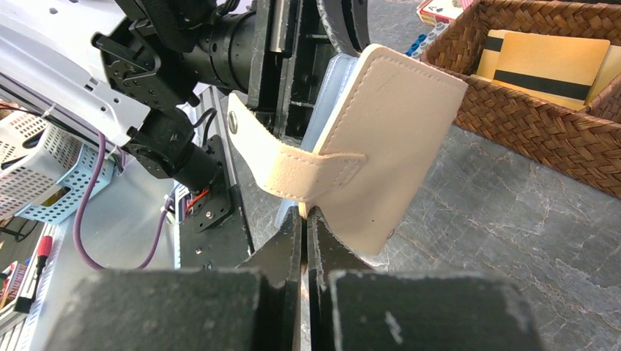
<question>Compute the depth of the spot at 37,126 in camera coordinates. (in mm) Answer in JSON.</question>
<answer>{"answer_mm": 779}</answer>
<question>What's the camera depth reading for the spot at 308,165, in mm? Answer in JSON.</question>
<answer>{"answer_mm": 118}</answer>
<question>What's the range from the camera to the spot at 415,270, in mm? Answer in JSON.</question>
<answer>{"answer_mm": 281}</answer>
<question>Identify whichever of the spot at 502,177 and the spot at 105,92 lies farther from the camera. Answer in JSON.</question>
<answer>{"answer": "spot at 105,92"}</answer>
